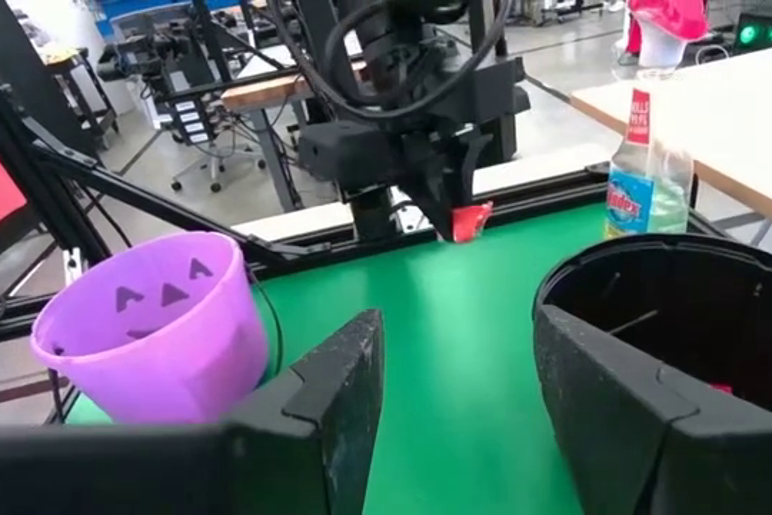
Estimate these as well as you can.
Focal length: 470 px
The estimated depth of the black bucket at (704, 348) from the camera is thirty-five centimetres.
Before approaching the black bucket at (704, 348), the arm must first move twenty-one centimetres right and fourteen centimetres down.
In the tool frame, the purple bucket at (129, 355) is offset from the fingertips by twenty-two centimetres left, thirteen centimetres down and nineteen centimetres forward.
